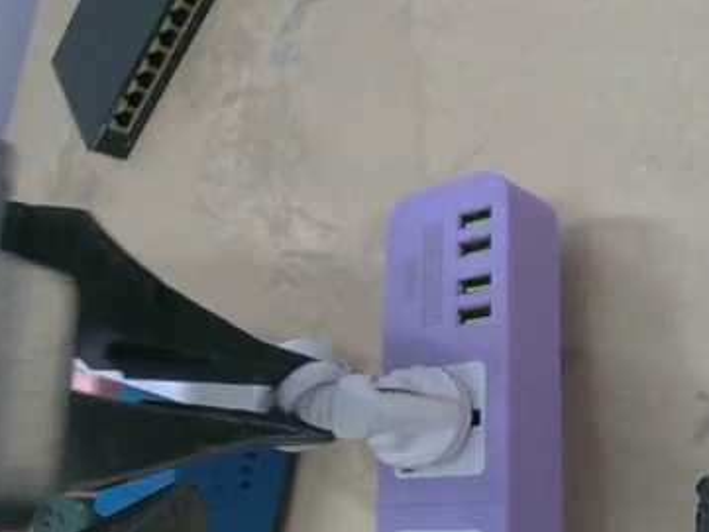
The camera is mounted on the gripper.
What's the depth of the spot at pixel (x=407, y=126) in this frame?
38.0 centimetres

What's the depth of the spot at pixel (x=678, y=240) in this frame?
27.2 centimetres

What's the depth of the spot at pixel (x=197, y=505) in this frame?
14.3 centimetres

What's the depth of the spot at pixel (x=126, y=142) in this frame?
55.7 centimetres

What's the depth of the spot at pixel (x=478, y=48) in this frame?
35.6 centimetres

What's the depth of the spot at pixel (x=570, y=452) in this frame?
28.8 centimetres

